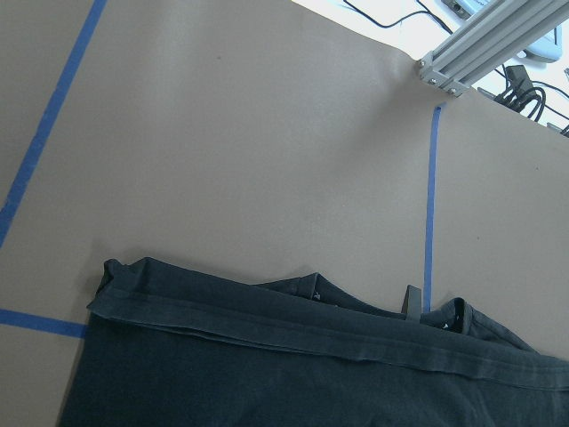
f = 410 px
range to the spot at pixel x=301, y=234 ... 40.5 cm
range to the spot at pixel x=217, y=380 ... 33.8 cm
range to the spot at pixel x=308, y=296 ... 38.5 cm
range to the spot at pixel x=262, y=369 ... 35.5 cm
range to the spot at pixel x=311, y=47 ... 47.8 cm
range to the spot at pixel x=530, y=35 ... 43.3 cm
